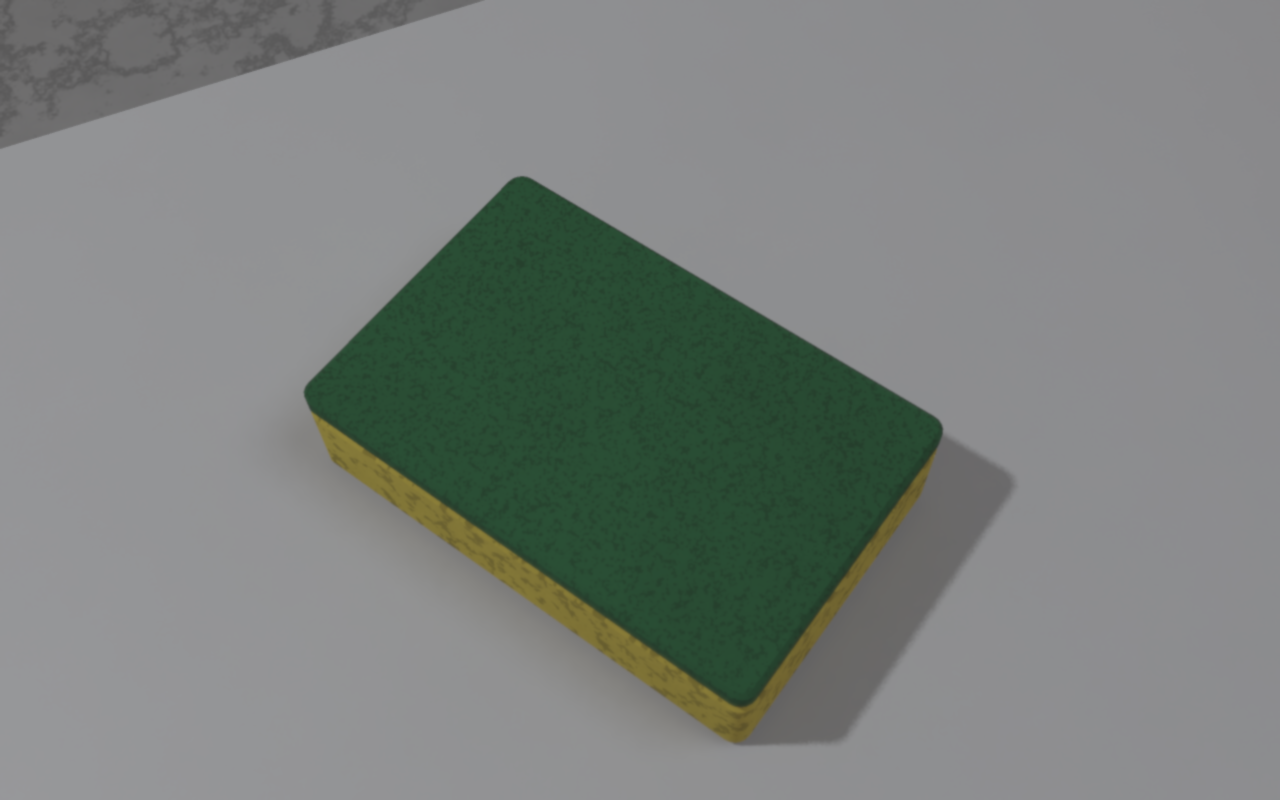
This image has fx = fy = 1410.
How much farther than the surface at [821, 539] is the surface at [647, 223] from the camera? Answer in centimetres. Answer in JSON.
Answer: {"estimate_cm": 7.5}
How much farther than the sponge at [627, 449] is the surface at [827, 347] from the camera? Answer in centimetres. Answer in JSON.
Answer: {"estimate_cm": 4.6}
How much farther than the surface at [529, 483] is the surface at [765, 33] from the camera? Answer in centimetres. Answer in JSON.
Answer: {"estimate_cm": 10.0}
